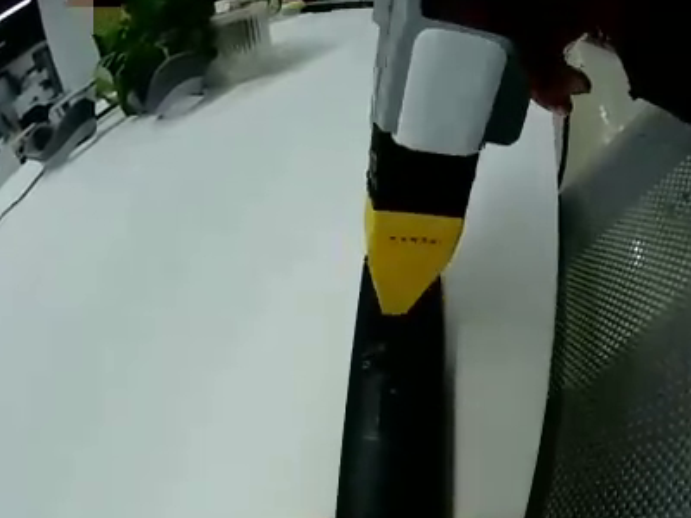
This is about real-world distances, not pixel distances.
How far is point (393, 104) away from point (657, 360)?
135mm

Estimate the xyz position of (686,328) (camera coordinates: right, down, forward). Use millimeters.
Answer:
(133, 18, 95)

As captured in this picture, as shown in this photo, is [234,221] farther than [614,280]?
Yes

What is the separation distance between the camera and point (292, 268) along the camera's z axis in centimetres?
20.2

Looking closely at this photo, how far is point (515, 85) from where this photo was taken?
0.259 ft

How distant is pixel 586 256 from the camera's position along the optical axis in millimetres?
173

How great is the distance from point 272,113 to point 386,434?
0.360 metres

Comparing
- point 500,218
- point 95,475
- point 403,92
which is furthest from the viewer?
point 500,218

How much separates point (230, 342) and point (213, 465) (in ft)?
0.202

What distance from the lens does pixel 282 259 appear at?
0.209 m

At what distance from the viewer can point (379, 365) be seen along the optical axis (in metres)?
0.134

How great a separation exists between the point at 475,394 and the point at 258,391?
0.095 m

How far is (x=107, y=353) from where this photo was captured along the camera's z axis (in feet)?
0.597

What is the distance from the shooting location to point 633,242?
14.6 centimetres

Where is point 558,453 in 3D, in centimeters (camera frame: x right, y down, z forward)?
(8.6, 7.6, 11.4)

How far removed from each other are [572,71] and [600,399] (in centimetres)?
13.3

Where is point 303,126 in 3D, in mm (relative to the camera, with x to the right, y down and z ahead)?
(-43, -129, 338)

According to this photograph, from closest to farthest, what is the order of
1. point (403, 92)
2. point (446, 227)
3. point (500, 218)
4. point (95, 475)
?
point (403, 92) → point (446, 227) → point (95, 475) → point (500, 218)

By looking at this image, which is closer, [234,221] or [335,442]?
[335,442]

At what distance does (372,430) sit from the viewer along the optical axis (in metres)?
0.118

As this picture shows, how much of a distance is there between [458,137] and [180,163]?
0.323m

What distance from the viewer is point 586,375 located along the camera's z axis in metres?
0.130

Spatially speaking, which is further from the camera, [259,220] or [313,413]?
[259,220]
